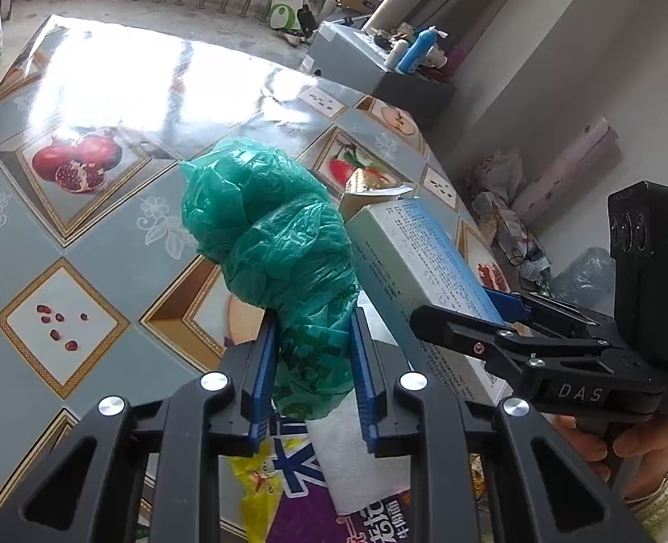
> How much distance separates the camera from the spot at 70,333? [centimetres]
15.7 centimetres
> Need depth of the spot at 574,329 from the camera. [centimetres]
16.8 centimetres
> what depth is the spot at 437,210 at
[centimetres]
42.2 centimetres
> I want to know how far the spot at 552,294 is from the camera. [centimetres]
142.7 centimetres
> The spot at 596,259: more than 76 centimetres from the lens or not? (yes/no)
yes
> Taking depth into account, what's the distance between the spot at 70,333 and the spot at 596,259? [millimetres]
1762 millimetres
